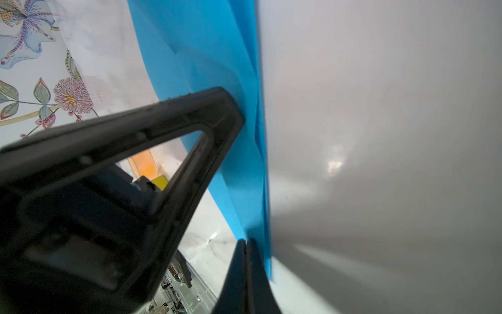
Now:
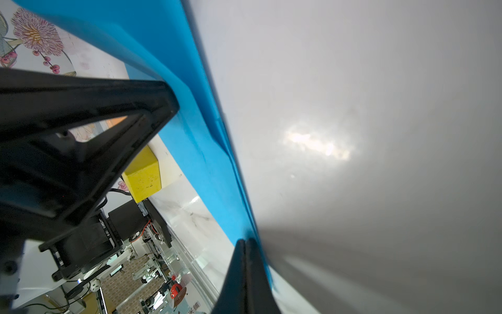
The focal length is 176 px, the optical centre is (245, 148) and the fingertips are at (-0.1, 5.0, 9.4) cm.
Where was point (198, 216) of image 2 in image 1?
[216, 242]
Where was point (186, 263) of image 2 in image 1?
[208, 303]
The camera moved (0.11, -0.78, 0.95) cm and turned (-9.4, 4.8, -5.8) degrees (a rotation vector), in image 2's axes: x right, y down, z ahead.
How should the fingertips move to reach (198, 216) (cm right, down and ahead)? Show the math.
Match in image 1: (216, 242)
Lens distortion: small, but non-square pixels can throw off triangulation
Depth ~ 15.1 cm
Right of the camera ~ -4.0 cm
Down from the camera ~ 5.5 cm
Offset = (right, down, depth) - fingertips = (-4.0, 5.5, 15.1) - (-0.1, 5.0, 9.4) = (-3.9, 0.5, 5.7) cm
Between the fingers? no
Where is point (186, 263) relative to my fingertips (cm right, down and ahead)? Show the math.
Match in image 1: (208, 303)
Lens distortion: small
Without the rotation = (208, 303) rotated by (9.4, -4.8, 5.8) degrees = (185, 256)
Shift in y = 256 - 263 = -7 px, too small to triangulate
Depth ~ 29.5 cm
Right of the camera ~ -9.9 cm
Down from the camera ~ 18.1 cm
Offset = (right, down, depth) - fingertips = (-9.9, 18.1, 29.5) - (-0.1, 5.0, 9.4) = (-9.8, 13.1, 20.1) cm
Between the fingers? no
